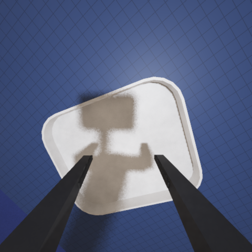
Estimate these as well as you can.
The spot at pixel (139,235) is how far from the camera? No need to be exact. Spell it out.
twenty-four centimetres
From this vantage point, how far off is the spot at pixel (155,104)? No need to be exact. Spell it out.
seventeen centimetres
Depth-wise, the spot at pixel (2,41) or the spot at pixel (12,134): which comes first?
the spot at pixel (2,41)
What's the depth of the tray @ (125,144) in this frame? No need to be exact. Spell it out.
nineteen centimetres
Report the depth value at the spot at pixel (231,164). No need to be exact. Spell it out.
nineteen centimetres
